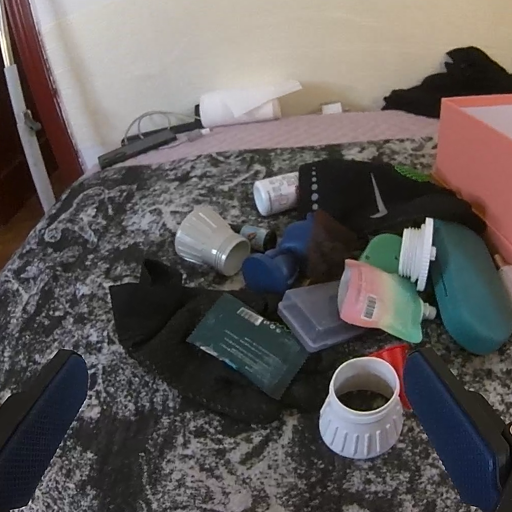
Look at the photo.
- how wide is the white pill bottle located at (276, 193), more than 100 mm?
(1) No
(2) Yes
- 1
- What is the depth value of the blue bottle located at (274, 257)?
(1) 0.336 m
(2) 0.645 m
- 1
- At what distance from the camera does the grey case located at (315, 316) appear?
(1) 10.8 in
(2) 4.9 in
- 1
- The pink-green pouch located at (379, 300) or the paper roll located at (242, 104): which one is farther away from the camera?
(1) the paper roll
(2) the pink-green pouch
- 1
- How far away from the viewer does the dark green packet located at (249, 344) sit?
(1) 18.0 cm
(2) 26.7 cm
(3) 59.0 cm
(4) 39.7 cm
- 2
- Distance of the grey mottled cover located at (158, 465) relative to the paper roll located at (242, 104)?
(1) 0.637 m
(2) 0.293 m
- 1
